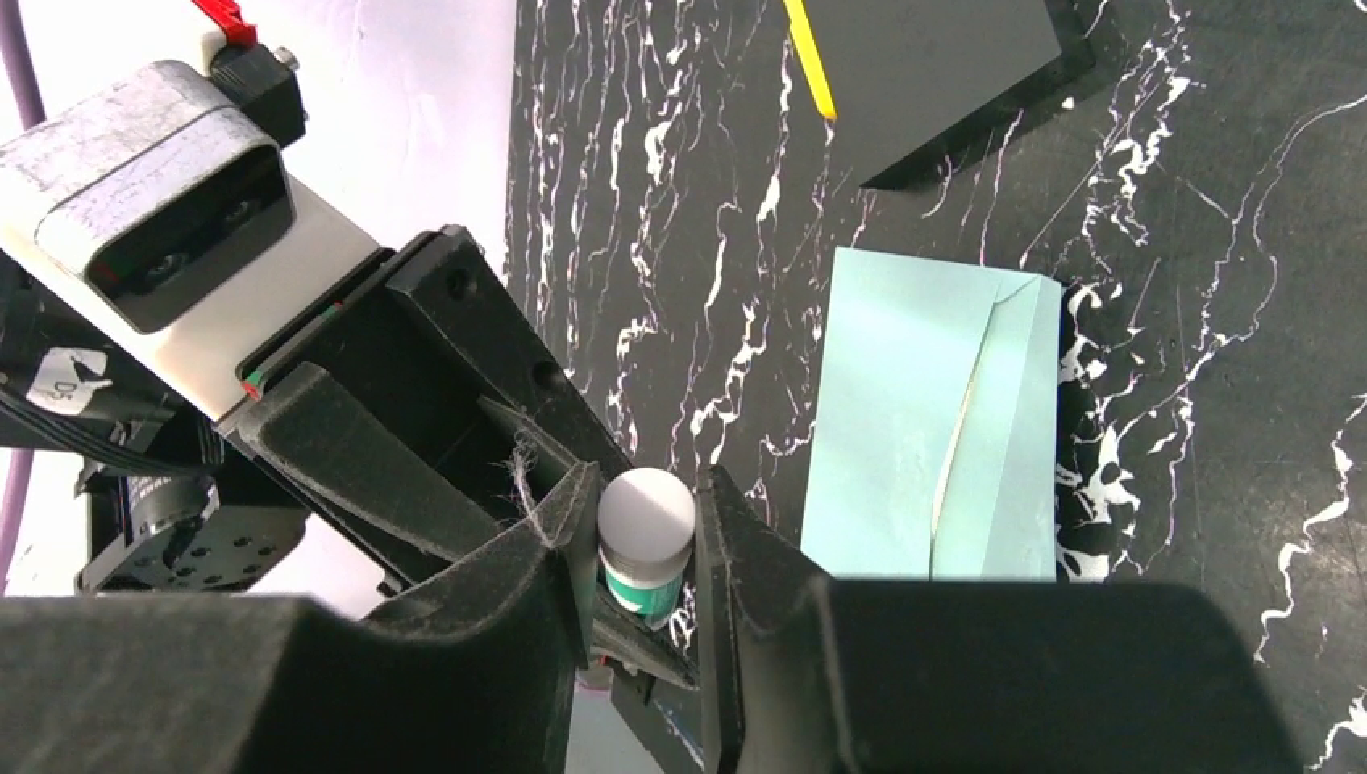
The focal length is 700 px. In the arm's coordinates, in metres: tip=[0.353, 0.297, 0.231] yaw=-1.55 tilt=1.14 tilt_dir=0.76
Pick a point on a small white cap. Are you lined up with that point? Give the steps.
Small white cap: pixel (647, 508)
Where the gripper would land if lowered vertically: (1109, 396)
Error right in the image ≈ 0.016 m, ignoring height (the point only appears left of the landing spot because of the viewpoint)
Error up in the image ≈ 0.000 m
Image right, in the arm's axes = (cos(yaw), sin(yaw)) = (cos(-1.55), sin(-1.55)) = (0.021, -1.000)
Image up, in the arm's axes = (-sin(yaw), cos(yaw)) = (1.000, 0.021)
Move = error right × image right + error up × image up = 0.016 × (0.021, -1.000) + 0.000 × (1.000, 0.021) = (0.000, -0.016) m
Goal = tip + move = (0.353, 0.297) + (0.000, -0.016) = (0.353, 0.281) m
Length of the move = √(0.000² + (-0.016)²) = 0.016 m
Lined up (within 0.02 m)? 0.016 < 0.02, so yes
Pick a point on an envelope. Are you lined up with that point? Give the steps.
Envelope: pixel (937, 395)
Where the gripper would land if lowered vertically: (1109, 396)
Error right in the image ≈ -0.075 m
Error up in the image ≈ -0.007 m
Image right, in the arm's axes = (cos(yaw), sin(yaw)) = (cos(-1.55), sin(-1.55)) = (0.021, -1.000)
Image up, in the arm's axes = (-sin(yaw), cos(yaw)) = (1.000, 0.021)
Move = error right × image right + error up × image up = -0.075 × (0.021, -1.000) + (-0.007) × (1.000, 0.021) = (-0.009, 0.075) m
Goal = tip + move = (0.353, 0.297) + (-0.009, 0.075) = (0.344, 0.372) m
Length of the move = √((-0.009)² + 0.075²) = 0.076 m
Lined up (within 0.02 m)? 0.076 ≥ 0.02, so no
